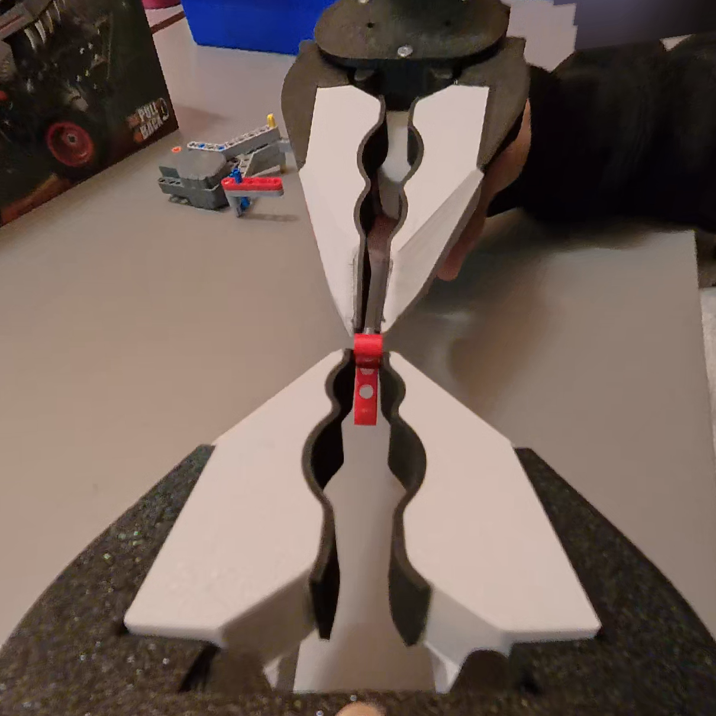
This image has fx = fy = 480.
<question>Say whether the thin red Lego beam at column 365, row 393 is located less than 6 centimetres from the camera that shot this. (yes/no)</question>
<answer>no</answer>
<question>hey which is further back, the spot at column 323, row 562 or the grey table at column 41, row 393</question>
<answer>the grey table at column 41, row 393</answer>
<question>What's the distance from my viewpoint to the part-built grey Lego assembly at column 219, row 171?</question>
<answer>33.4 centimetres</answer>
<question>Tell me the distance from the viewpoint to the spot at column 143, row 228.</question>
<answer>33.3 centimetres</answer>
